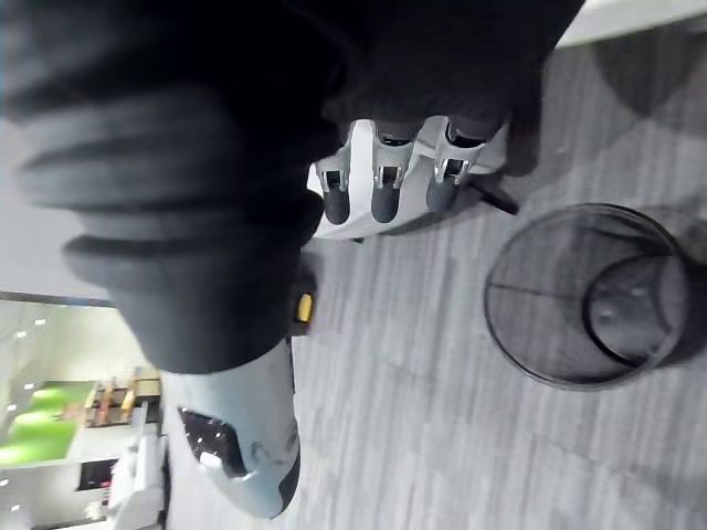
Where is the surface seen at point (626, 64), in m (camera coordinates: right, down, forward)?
(0.525, -0.394, 0.609)

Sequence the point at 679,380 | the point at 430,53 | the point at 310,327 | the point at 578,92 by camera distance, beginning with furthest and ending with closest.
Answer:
1. the point at 310,327
2. the point at 578,92
3. the point at 679,380
4. the point at 430,53

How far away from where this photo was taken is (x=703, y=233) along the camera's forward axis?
49.4cm

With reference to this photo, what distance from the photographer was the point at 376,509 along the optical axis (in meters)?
1.014

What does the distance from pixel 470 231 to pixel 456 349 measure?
0.308 meters

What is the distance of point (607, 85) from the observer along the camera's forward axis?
0.635m

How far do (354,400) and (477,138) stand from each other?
47.00 inches

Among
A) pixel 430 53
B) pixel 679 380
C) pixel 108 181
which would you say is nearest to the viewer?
pixel 108 181

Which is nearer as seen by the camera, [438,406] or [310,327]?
[438,406]

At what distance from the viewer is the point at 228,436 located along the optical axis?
0.062 meters

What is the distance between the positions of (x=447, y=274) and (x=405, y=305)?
0.186 meters

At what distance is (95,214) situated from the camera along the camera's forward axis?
0.162 feet

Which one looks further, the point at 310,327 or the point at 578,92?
the point at 310,327

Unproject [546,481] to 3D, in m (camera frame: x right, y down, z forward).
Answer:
(0.383, 0.391, 0.629)

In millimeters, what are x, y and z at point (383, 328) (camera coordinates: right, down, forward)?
(133, 174, 1119)

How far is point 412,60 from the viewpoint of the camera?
69 millimetres

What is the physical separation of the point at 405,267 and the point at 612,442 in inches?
25.69

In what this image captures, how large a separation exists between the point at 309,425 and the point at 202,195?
1.574 metres

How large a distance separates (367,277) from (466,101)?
1170mm

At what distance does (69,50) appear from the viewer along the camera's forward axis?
41 millimetres

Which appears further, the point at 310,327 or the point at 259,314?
the point at 310,327

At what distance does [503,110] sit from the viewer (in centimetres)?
10.0

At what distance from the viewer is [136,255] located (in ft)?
0.164
